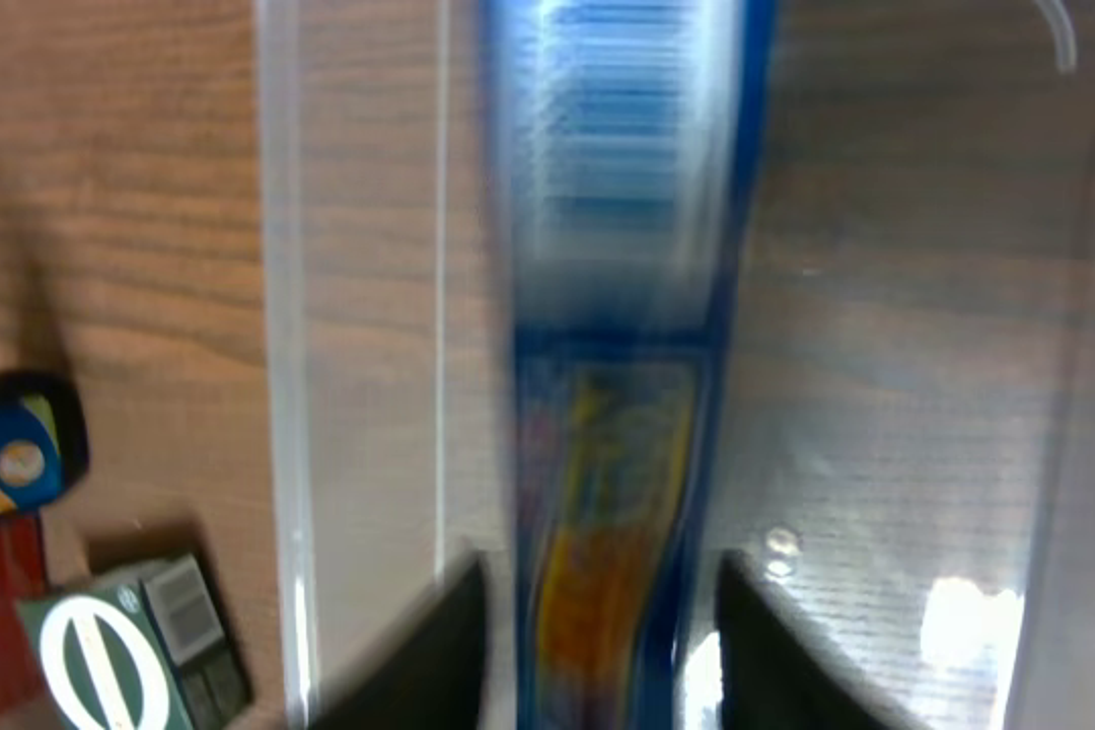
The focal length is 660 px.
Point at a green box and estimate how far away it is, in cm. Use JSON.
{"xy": [142, 668], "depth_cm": 21.5}
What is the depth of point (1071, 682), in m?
0.156
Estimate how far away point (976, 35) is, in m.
0.141
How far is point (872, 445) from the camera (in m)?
0.160
